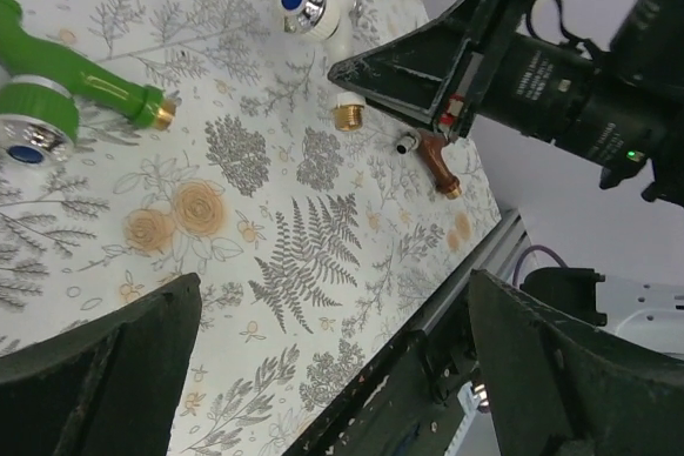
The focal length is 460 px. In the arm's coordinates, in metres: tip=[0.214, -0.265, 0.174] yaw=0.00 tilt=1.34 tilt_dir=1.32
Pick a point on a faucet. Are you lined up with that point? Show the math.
Faucet: at (33, 114)
Where the gripper would land if lowered vertically: (118, 336)
Gap right in the picture ≈ -0.072 m
Gap up in the picture ≈ 0.089 m
Picture right, in the arm's axes = (cos(yaw), sin(yaw)) = (cos(0.00), sin(0.00)) = (1.000, 0.000)
Picture up, in the arm's axes = (-sin(yaw), cos(yaw)) = (0.000, 1.000)
Move = gap right · picture right + gap up · picture up = -0.072 · (1.000, 0.000) + 0.089 · (0.000, 1.000) = (-0.072, 0.089) m
Target = tip + move = (0.214, -0.265) + (-0.072, 0.089) = (0.142, -0.176) m
Distance to move = √((-0.072)² + 0.089²) = 0.114 m
Lined up (within 0.02 m)? 0.114 ≥ 0.02, so no
